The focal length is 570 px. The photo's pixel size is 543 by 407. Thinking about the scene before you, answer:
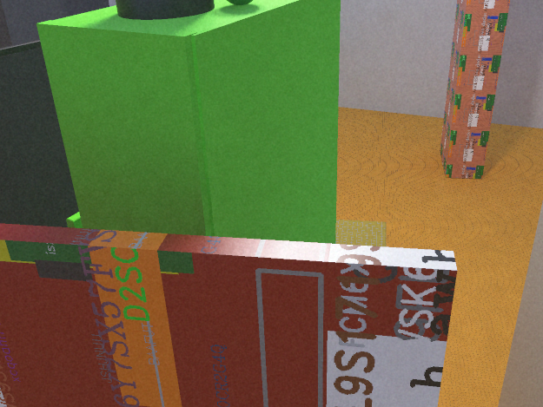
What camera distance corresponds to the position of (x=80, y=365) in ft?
1.349

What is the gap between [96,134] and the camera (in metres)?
0.509

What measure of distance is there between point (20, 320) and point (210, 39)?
0.250 metres

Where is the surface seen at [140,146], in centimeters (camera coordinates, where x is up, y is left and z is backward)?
(4.9, 11.3, -48.5)

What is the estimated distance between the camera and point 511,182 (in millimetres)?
2657

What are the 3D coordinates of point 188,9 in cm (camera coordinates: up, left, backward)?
(16.6, 7.0, -48.3)

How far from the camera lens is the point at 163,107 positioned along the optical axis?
451 millimetres

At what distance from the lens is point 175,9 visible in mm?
477

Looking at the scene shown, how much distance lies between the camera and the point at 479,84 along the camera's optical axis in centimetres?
249.3

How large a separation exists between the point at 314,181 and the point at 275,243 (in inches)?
12.22

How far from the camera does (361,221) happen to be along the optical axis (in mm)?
1206

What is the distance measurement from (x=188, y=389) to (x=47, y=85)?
1.808 ft

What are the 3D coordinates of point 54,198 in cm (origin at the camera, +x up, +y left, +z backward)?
(0.8, 32.8, -84.7)

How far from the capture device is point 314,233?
0.688 meters

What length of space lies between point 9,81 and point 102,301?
0.494 meters

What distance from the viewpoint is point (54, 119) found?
0.811 m

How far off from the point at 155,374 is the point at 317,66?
356mm
